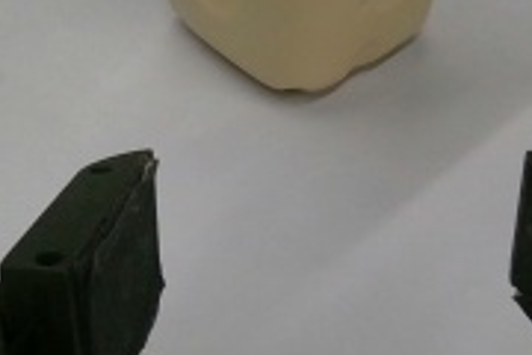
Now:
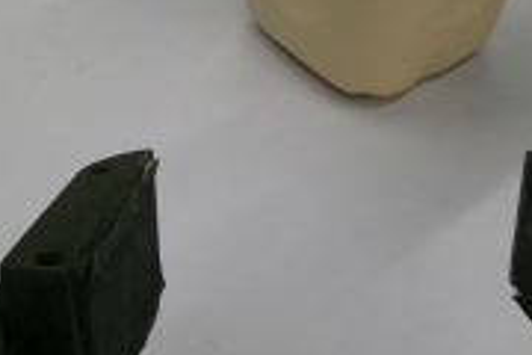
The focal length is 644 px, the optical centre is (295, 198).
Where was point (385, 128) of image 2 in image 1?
[318, 125]
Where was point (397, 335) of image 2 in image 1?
[328, 346]
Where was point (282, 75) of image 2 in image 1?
[210, 74]
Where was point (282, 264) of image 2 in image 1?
[207, 277]
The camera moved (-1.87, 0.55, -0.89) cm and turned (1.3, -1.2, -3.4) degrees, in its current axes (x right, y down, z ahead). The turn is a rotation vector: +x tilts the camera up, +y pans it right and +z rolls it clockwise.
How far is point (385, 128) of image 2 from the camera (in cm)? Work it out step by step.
Match in image 1: (318, 125)
Lens distortion: small
Corrected for the turn = (318, 125) rotated by (-1.3, 1.2, 3.4) degrees = (335, 142)
Parallax in x = 335 − 385 = -50 px
Pixels from centre = 335 − 295 = 40 px
Depth = (focal length × move right − pixels from centre × move ahead) ÷ parallax = (644 × (-1.87) − 40 × (-0.89)) ÷ (-50) = (-1204.28 − (-35.6)) ÷ (-50) = -1168.68 ÷ (-50) = 23.4 cm
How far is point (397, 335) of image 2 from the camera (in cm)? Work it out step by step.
Match in image 1: (328, 346)
Lens distortion: small
Corrected for the turn = (328, 346) rotated by (-1.3, 1.2, 3.4) degrees = (332, 364)
Parallax in x = 332 − 397 = -65 px
Pixels from centre = 332 − 295 = 37 px
Depth = (focal length × move right − pixels from centre × move ahead) ÷ parallax = (644 × (-1.87) − 37 × (-0.89)) ÷ (-65) = (-1204.28 − (-32.93)) ÷ (-65) = -1171.35 ÷ (-65) = 18.0 cm
